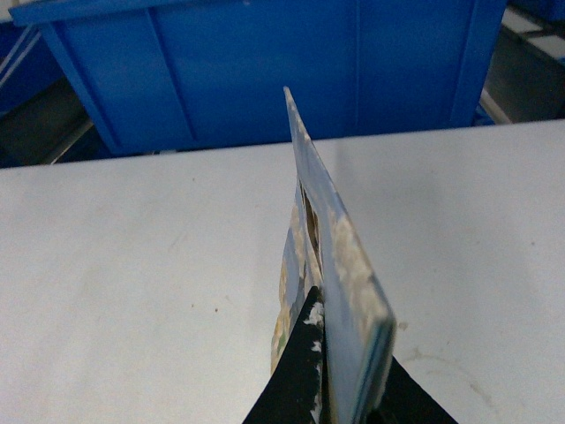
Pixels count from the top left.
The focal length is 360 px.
Q: Find which of the spot at pixel (51,133) and the spot at pixel (84,371) lies farther from the camera.
A: spot at pixel (51,133)
Q: Could you tell me how far apart the spot at pixel (303,347) and the spot at pixel (415,32) really are (centimeters)? Leave out the unit.
A: 33.2
Q: Depth estimate for the spot at pixel (415,32), please. Give it in centimeters. Leave out the unit.
A: 31.8
